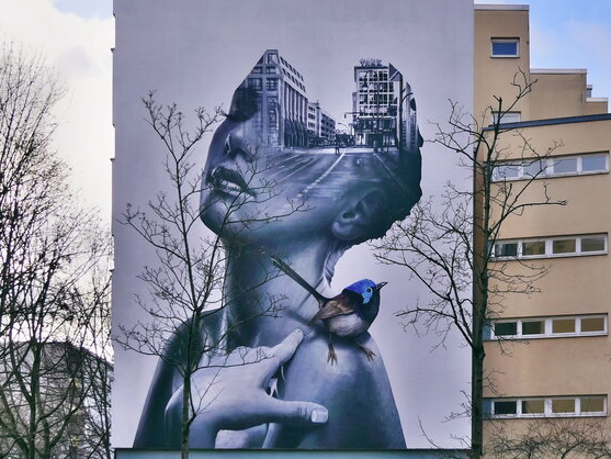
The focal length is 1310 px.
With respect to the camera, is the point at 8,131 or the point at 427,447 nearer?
the point at 8,131

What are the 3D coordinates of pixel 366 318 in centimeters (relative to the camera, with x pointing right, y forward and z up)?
(187, 3999, -273)

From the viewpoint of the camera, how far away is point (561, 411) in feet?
125

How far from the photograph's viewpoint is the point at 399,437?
1556 inches

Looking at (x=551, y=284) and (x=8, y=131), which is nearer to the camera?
(x=8, y=131)

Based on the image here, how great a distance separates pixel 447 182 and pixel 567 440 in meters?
9.64

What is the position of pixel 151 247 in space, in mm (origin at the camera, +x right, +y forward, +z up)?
(-4693, 40331, -553)

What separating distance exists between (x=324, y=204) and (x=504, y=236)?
18.4 ft

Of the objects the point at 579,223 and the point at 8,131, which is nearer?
the point at 8,131

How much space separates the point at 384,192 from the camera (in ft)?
133

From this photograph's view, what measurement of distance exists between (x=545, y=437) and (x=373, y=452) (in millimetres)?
5896

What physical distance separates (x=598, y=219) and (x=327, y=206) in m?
8.23

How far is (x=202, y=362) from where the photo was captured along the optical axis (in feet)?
131

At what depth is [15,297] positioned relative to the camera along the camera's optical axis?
1063 inches

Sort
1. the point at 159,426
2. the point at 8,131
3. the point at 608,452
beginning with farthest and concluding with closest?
the point at 159,426 > the point at 608,452 > the point at 8,131

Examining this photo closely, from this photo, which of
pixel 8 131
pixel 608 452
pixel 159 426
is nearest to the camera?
pixel 8 131

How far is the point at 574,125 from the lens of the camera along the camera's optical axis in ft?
127

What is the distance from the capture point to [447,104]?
133 feet

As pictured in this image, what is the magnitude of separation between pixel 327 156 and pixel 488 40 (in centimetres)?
731

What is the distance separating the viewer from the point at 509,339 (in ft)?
127

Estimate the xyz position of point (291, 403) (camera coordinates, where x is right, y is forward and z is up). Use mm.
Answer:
(-428, 39504, -5226)

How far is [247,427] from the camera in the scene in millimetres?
39390

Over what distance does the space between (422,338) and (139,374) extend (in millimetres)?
8671
